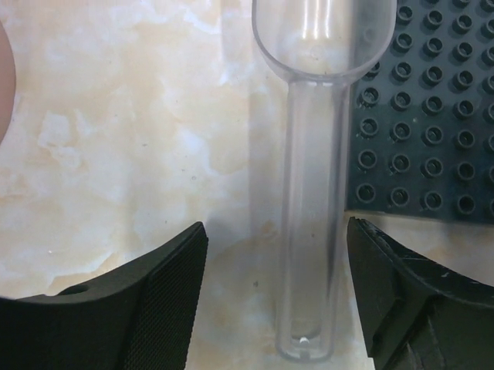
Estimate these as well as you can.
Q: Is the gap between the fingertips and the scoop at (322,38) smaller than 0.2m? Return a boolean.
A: true
